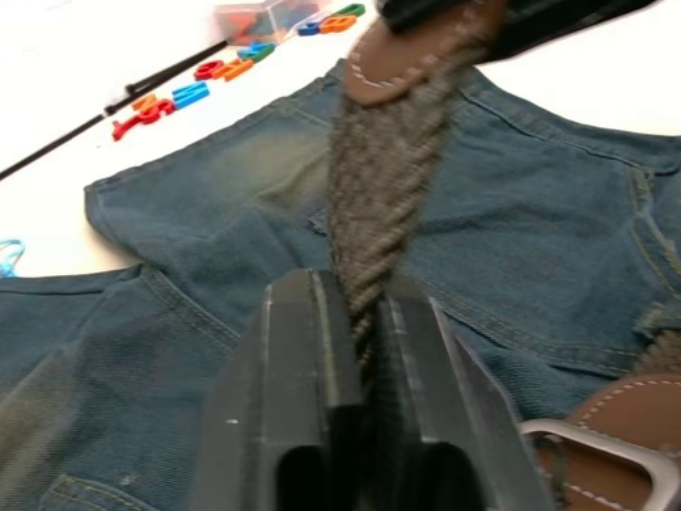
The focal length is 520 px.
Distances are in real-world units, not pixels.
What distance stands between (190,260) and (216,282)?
0.023 metres

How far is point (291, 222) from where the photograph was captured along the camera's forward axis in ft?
1.035

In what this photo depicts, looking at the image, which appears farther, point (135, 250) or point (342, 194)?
point (135, 250)

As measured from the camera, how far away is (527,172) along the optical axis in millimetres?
304

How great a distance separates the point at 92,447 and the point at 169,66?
53.5 centimetres

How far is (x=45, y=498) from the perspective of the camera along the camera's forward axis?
8.37 inches

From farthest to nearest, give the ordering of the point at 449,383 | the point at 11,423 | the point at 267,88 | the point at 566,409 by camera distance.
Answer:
the point at 267,88
the point at 11,423
the point at 566,409
the point at 449,383

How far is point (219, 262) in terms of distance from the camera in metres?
0.292

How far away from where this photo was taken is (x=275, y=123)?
442mm

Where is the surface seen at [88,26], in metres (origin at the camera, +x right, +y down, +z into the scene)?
(-0.283, -0.257, 0.559)

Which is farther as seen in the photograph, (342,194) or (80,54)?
(80,54)

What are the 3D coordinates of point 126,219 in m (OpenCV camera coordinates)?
(-0.156, -0.027, 0.367)

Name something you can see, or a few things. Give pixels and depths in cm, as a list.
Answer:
- braided belt (380, 190): 8.3 cm
- buckle (605, 465): 13.7 cm

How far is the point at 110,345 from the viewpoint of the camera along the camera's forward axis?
10.42 inches

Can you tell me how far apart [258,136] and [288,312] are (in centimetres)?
38.2

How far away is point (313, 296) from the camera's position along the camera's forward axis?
3.00 inches

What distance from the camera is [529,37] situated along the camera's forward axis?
9.8 centimetres

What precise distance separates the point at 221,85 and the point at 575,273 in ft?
1.503
